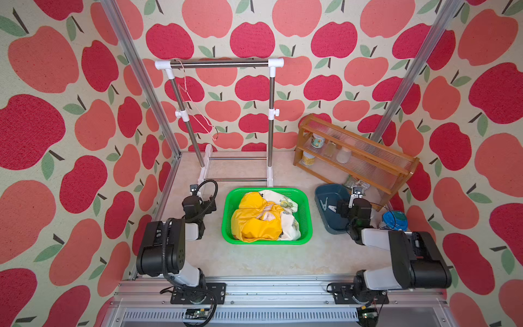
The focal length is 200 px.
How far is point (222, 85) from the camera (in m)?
0.963
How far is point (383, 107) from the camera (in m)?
1.035
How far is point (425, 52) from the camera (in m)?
0.807
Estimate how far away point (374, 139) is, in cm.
117.3
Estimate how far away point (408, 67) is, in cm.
88.3
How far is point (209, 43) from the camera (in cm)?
82.4
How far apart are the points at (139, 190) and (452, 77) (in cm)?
131.1
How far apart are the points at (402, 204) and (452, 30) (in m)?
0.712
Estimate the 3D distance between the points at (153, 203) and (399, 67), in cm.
132.8
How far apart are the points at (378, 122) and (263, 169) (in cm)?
68.5
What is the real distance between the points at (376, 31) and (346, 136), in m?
0.421
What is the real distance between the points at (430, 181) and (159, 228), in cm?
99.1
